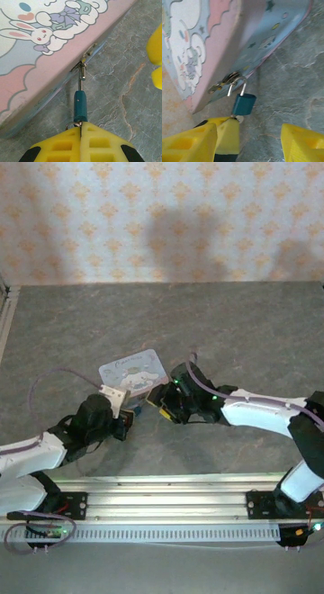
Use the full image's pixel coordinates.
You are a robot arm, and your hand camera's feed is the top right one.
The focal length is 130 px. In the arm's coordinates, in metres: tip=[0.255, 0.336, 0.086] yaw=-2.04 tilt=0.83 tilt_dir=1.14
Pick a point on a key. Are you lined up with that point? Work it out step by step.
Key: pixel (240, 118)
Spot straight below the gripper: (298, 93)
Offset right in the image ≈ -0.048 m
Offset up in the image ≈ -0.041 m
Image right, in the arm's axes = (cos(yaw), sin(yaw)) = (cos(-2.04), sin(-2.04)) = (-0.452, -0.892)
Image up, in the arm's axes = (-sin(yaw), cos(yaw)) = (0.892, -0.452)
Move = offset right · image right + offset up · image up = -0.048 · (-0.452, -0.892) + (-0.041) · (0.892, -0.452) = (-0.015, 0.061) m
Target = tip + move = (0.255, 0.336) + (-0.015, 0.061) = (0.240, 0.397) m
Length of the move = √((-0.015)² + 0.061²) = 0.063 m
Lined up (within 0.02 m)? 0.063 ≥ 0.02, so no
